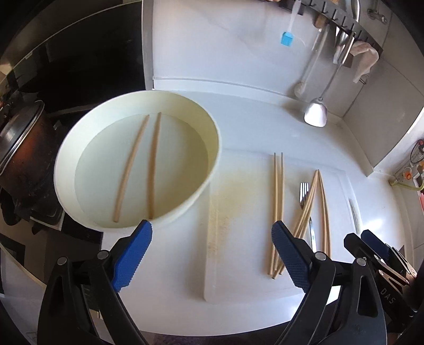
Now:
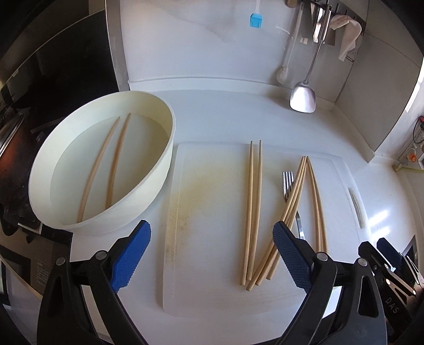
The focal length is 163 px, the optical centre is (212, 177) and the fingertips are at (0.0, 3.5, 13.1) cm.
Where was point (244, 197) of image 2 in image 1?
[271, 203]
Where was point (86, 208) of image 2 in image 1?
[123, 208]
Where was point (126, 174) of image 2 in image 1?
[166, 176]
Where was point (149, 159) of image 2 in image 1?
[188, 162]
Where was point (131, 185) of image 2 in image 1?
[173, 187]
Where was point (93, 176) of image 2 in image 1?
[128, 175]
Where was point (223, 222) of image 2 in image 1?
[255, 223]
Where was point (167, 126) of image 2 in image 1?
[206, 133]
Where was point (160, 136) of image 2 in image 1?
[195, 140]
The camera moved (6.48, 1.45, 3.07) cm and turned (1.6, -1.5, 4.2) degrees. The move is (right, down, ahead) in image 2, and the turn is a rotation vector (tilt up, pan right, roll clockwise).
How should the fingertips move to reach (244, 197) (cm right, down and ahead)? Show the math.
Same point in image 1: (271, 203)
Lens distortion: too large to triangulate
Estimated depth ≈ 23.2 cm
Right of the camera ≈ 4.7 cm
Down from the camera ≈ 2.8 cm
From the fingertips = (right, down, depth) - fingertips = (4.7, 2.8, 23.2) - (0.0, 3.5, 13.1) = (4.7, -0.7, 10.1) cm
Would the fingertips close on that exact spot? no
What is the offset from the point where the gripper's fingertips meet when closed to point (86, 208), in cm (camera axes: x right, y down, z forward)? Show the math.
Same point in image 1: (123, 208)
Lens distortion: too large to triangulate
Estimated depth ≈ 18.6 cm
Right of the camera ≈ -18.7 cm
Down from the camera ≈ 4.6 cm
From the fingertips = (right, down, depth) - fingertips = (-18.7, 4.6, 18.6) - (0.0, 3.5, 13.1) = (-18.7, 1.1, 5.5) cm
Would the fingertips close on that exact spot? no
